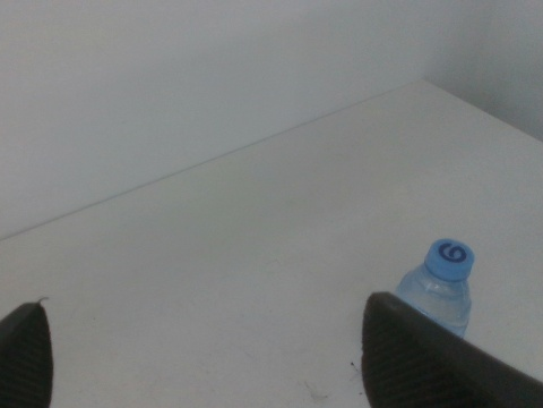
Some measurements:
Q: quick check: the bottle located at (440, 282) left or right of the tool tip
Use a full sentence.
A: Aligning the TCP with the bottle located at (440, 282) requires a shift to the right.
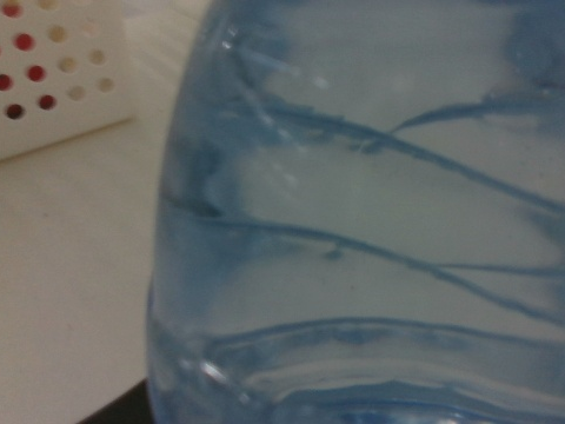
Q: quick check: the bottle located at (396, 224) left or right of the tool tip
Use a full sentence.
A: Aligning the TCP with the bottle located at (396, 224) requires a shift to the right.
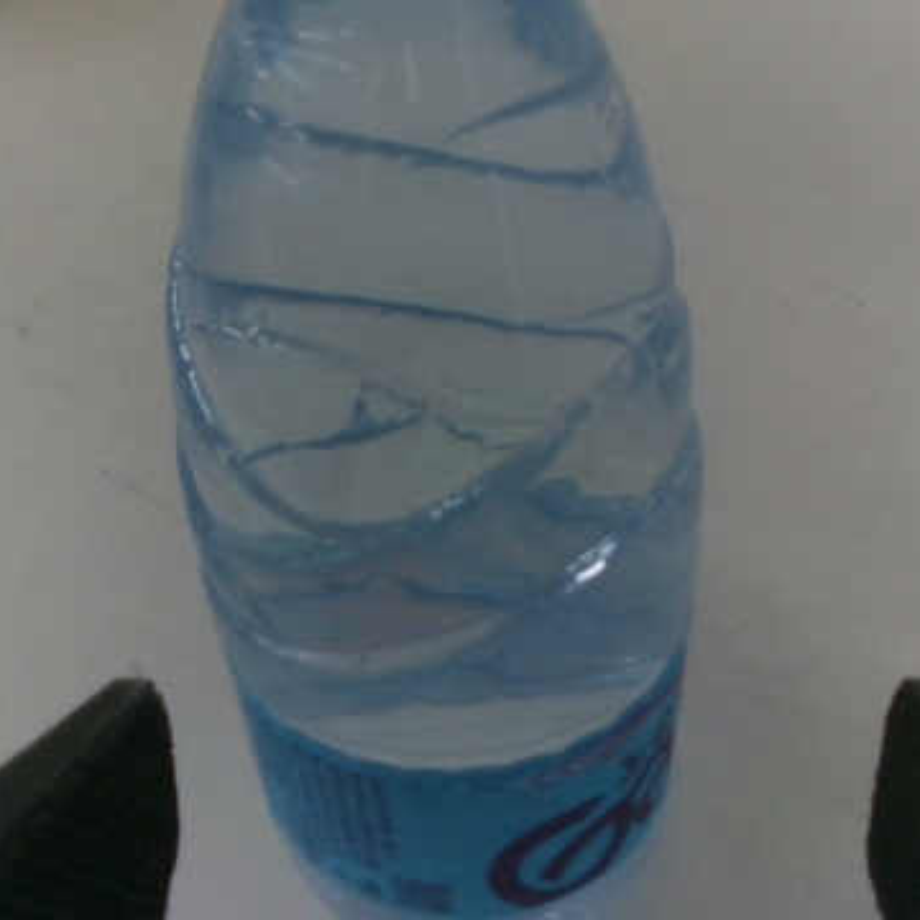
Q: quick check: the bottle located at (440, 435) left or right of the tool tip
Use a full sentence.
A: Aligning the TCP with the bottle located at (440, 435) requires a shift to the left.
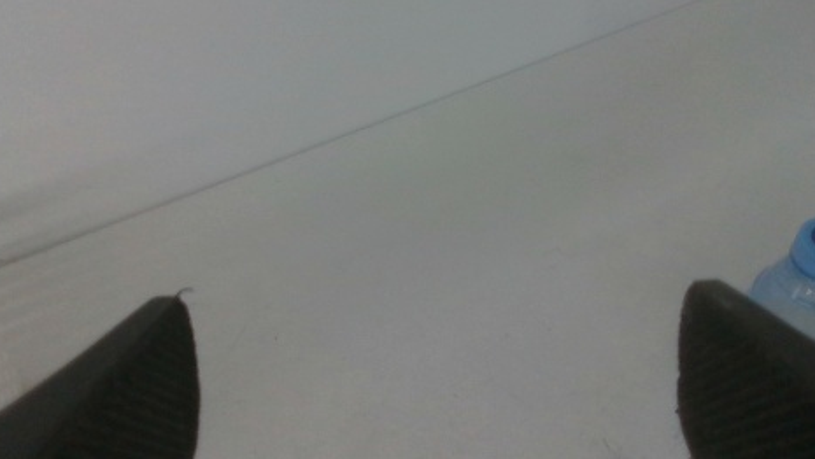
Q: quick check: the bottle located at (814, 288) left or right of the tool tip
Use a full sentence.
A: Aligning the TCP with the bottle located at (814, 288) requires a shift to the right.
